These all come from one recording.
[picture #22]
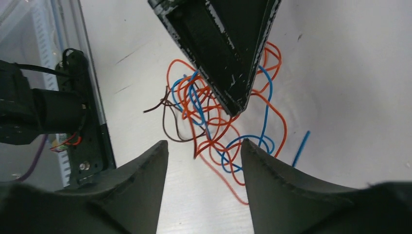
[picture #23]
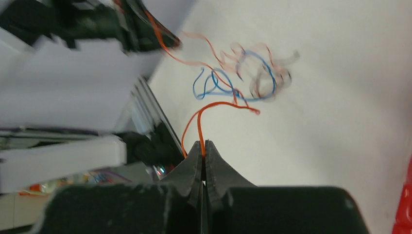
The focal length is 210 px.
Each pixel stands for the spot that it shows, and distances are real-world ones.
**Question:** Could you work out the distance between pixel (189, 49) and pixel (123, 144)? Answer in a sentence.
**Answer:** My estimate is 304 mm.

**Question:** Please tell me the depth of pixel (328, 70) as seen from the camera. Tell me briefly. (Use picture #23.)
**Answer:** 336 mm or so.

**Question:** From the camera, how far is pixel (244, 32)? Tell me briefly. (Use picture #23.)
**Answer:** Maybe 458 mm.

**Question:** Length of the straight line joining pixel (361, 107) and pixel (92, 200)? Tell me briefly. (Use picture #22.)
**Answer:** About 206 mm apart.

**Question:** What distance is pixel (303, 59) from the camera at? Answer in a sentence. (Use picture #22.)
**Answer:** It's roughly 198 mm from the lens.

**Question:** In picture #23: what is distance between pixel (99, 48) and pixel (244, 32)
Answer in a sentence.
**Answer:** The distance is about 418 mm.

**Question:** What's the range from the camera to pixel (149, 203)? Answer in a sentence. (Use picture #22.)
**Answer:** The camera is 100 mm from pixel (149, 203).

